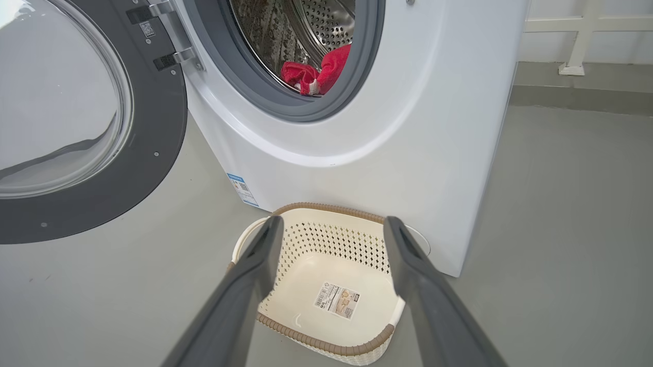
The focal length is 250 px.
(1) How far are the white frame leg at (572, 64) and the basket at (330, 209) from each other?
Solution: 90.9 centimeters
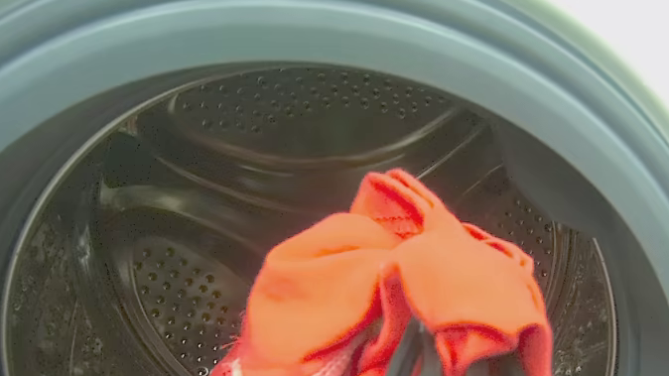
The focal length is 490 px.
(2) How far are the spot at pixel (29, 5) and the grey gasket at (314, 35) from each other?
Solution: 6.9 centimeters
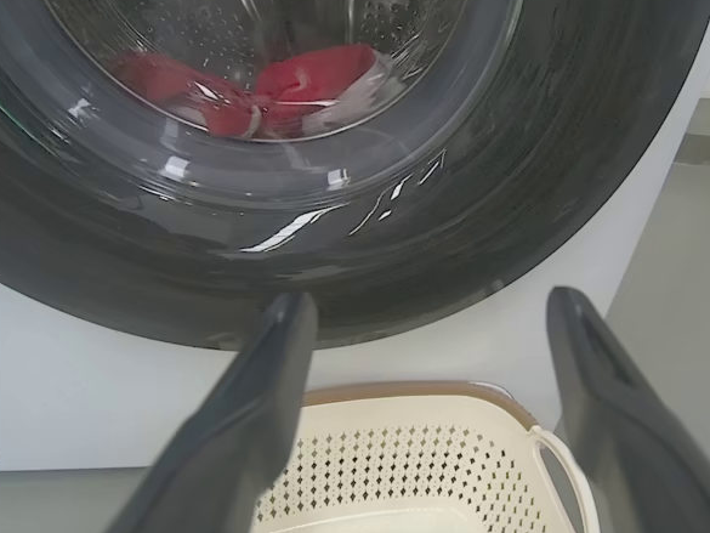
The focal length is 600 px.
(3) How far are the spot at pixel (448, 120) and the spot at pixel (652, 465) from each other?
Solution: 32.5 centimeters
